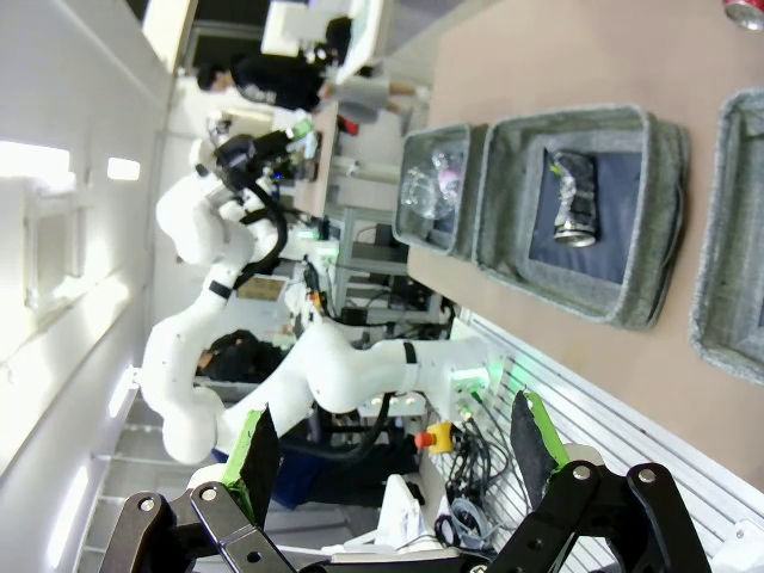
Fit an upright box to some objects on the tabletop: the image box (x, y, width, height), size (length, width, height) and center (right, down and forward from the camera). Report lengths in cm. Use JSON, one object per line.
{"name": "gray fabric basket", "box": [473, 106, 216, 223], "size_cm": [28.8, 23.3, 7.7], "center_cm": [22.7, -9.3, 48.9]}

